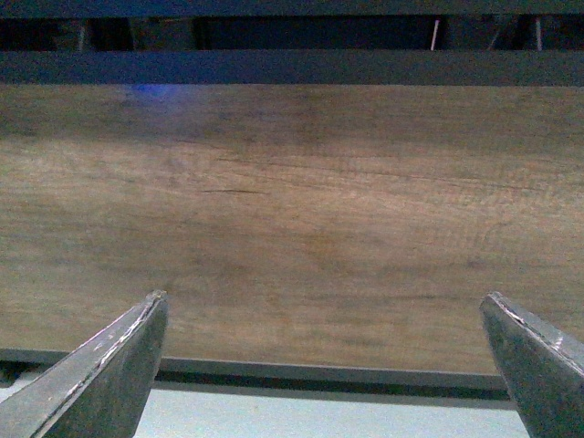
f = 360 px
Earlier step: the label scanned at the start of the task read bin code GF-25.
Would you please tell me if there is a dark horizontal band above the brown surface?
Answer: Yes, a dark band runs across the view above the brown surface.
What depth does the camera see the surface at <541, 358> at? In cm, please. Number only.
Answer: 7.9
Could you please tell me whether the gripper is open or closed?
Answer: It is open.
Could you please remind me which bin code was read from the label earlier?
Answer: GF-25
In this photo, does the wood panel at <292, 220> lie less than 70 cm from the point the shot was taken from? Yes or no?
Answer: Yes
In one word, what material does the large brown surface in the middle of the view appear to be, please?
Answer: Wood
